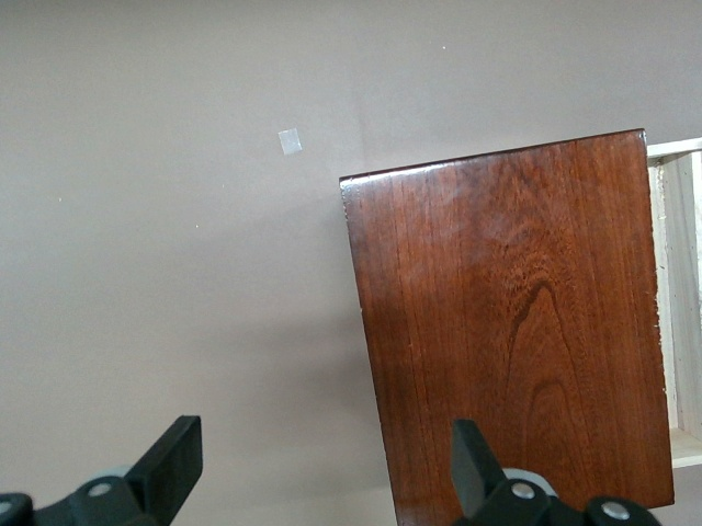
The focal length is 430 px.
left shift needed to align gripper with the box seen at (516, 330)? No
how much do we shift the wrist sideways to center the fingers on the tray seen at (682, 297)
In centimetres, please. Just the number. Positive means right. 34.8
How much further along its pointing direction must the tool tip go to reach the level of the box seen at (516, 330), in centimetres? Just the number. 20.0
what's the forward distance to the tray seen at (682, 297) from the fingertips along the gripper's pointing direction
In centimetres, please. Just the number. 27.1
